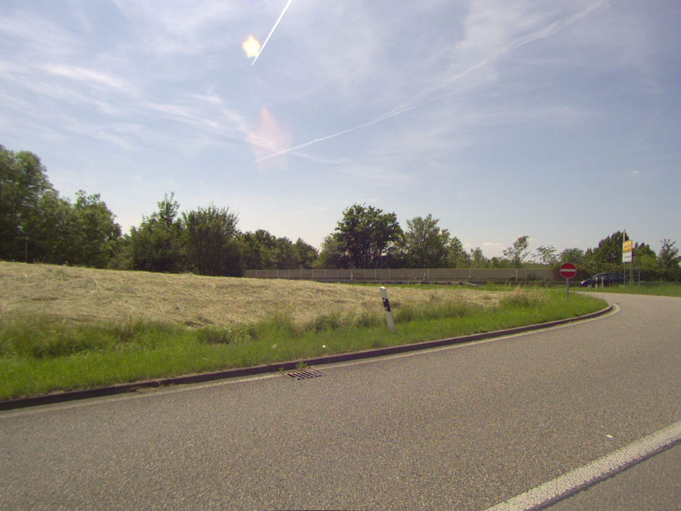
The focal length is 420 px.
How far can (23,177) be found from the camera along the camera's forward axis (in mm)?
32600

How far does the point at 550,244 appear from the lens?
56441mm

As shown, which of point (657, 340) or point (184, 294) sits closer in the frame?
point (657, 340)

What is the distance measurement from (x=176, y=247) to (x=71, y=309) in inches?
1115

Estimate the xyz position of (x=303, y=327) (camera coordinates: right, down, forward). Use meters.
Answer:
(-0.83, 1.55, 9.31)

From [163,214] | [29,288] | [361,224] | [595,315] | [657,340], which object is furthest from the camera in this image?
[361,224]

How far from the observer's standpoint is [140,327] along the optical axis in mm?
7938

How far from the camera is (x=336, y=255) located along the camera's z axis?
60.3 m

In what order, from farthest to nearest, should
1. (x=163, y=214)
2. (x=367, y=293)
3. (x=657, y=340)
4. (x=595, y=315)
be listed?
(x=163, y=214)
(x=367, y=293)
(x=595, y=315)
(x=657, y=340)

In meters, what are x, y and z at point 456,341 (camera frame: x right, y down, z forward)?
(2.22, 1.58, 8.15)

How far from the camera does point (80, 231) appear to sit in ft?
115

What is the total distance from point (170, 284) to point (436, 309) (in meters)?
7.50

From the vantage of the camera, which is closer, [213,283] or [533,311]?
[533,311]

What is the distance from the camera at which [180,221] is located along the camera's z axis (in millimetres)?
39683

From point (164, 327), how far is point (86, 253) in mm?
36776

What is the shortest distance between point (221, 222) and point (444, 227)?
3638cm

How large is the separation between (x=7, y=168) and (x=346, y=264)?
38.8m

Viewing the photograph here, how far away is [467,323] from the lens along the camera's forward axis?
9.37 metres

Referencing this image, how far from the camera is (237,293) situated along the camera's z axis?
12.1 meters

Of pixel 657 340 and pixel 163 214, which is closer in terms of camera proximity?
pixel 657 340

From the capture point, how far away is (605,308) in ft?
49.5

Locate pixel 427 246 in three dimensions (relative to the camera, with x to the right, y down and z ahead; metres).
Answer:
(12.45, -1.23, 61.41)

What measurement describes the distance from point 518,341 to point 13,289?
1087cm
